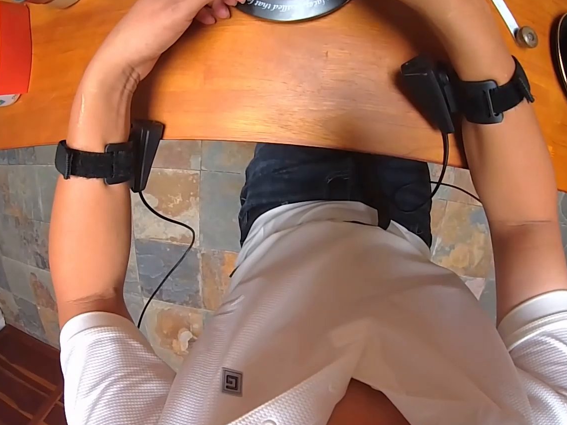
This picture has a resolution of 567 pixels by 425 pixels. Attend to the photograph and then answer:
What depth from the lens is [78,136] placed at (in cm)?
19.3

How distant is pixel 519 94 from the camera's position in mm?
158

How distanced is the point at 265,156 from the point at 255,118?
0.245m

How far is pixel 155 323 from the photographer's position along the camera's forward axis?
1.332m

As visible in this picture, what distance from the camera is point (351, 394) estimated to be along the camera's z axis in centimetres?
17.6

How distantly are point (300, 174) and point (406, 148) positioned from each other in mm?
219

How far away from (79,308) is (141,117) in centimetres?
20.1

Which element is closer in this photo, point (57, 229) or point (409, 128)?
point (57, 229)

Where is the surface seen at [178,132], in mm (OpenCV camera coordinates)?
(-106, -82, 291)

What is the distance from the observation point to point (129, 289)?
1.289 m

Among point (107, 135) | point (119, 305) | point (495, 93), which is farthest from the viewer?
point (119, 305)

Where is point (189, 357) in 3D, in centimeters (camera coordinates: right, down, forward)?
(-8.0, 12.3, 23.1)

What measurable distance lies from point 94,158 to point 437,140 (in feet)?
1.001

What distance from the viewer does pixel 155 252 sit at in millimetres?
1227

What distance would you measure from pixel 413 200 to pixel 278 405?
1.430 ft

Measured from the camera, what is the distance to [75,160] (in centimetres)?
19.6

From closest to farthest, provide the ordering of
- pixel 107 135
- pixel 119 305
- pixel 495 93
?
pixel 495 93
pixel 107 135
pixel 119 305

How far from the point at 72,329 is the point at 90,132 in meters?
0.166

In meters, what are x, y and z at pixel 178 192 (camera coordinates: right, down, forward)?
(-0.402, -0.081, 1.127)

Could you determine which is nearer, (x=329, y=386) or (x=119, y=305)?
(x=329, y=386)

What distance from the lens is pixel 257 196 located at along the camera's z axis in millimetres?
510

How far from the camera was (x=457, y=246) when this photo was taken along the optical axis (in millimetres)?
1098
